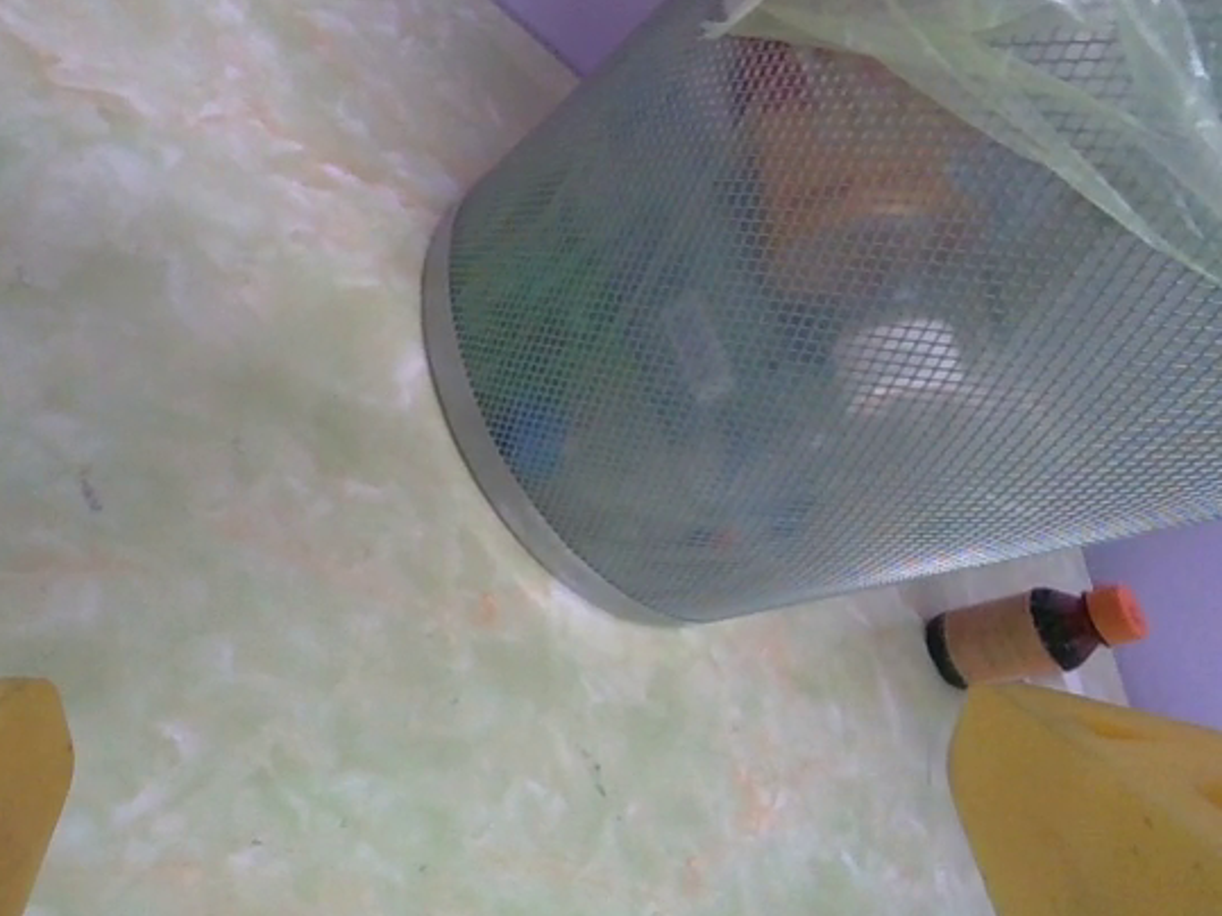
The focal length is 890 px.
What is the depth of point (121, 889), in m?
0.195
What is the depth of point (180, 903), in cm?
20.2
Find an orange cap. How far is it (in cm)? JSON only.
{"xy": [1114, 608], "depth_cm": 45.0}
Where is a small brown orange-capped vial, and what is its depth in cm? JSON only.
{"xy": [1044, 631], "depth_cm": 46.5}
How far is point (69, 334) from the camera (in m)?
0.239
